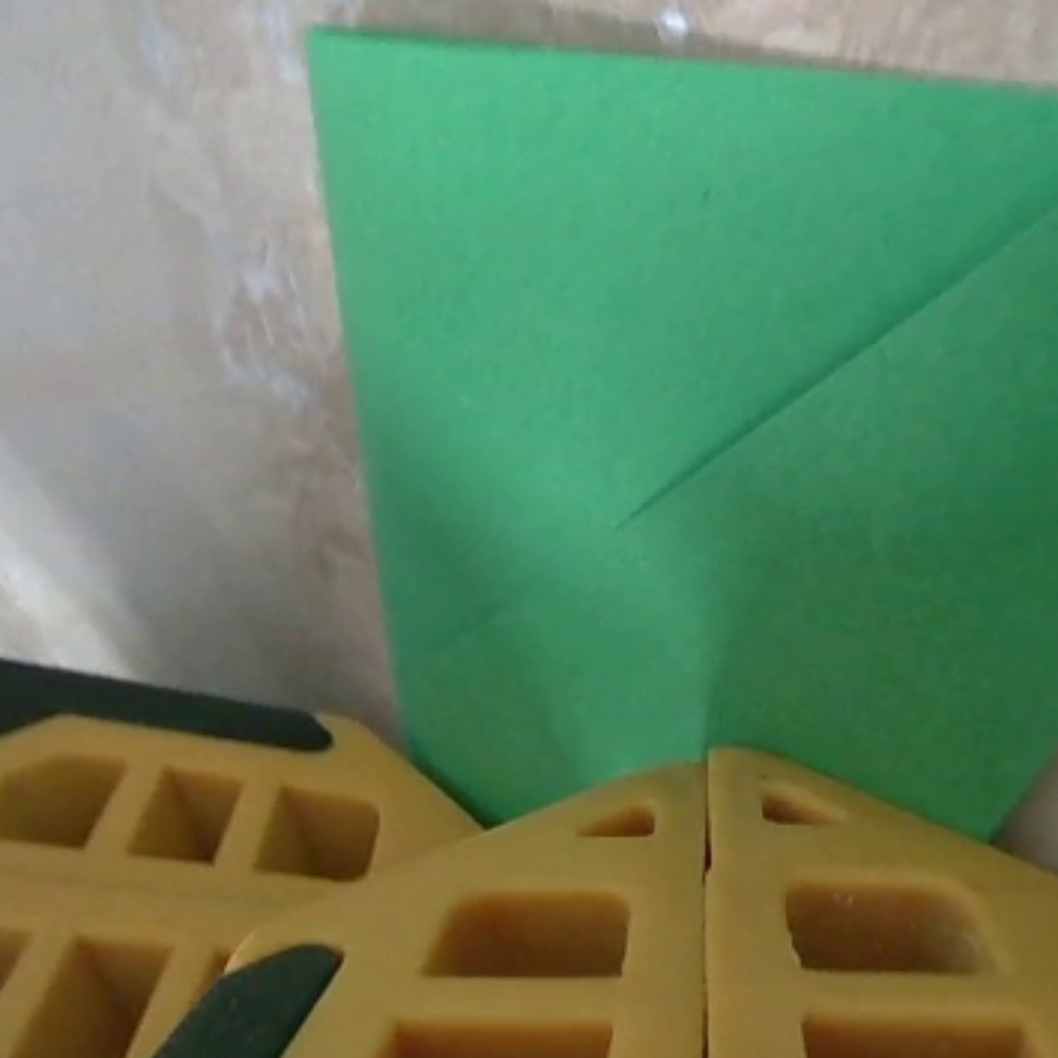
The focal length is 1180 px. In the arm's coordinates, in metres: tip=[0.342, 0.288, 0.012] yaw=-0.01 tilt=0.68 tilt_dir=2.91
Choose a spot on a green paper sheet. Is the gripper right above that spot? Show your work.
Green paper sheet: pixel (811, 407)
Spot straight below the gripper: (724, 801)
Offset right in the image ~ 0.010 m
Offset up in the image ~ 0.037 m
Image right, in the arm's axes = (cos(yaw), sin(yaw)) = (cos(-0.01), sin(-0.01)) = (1.000, -0.010)
Image up, in the arm's axes = (-sin(yaw), cos(yaw)) = (0.010, 1.000)
Move = offset right * image right + offset up * image up = 0.010 * (1.000, -0.010) + 0.037 * (0.010, 1.000) = (0.010, 0.037) m
New position = tip + move = (0.342, 0.288) + (0.010, 0.037) = (0.352, 0.325) m
Distance to move = sqrt(0.010**2 + 0.037**2) = 0.038 m
Lined up (within 0.02 m)? 0.038 >= 0.02, so no
